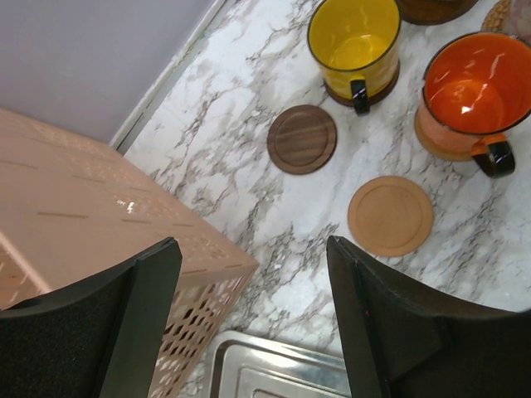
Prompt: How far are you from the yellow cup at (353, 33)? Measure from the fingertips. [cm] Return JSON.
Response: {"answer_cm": 33.0}

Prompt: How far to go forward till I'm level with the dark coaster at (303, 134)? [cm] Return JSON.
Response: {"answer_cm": 24.5}

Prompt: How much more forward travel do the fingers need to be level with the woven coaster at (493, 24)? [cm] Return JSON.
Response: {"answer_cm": 28.5}

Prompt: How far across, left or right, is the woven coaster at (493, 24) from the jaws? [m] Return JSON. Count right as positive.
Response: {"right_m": 0.251}

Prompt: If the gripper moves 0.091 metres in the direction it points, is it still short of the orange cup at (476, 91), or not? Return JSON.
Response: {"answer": true}

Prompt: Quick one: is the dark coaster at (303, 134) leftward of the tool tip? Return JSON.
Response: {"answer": false}

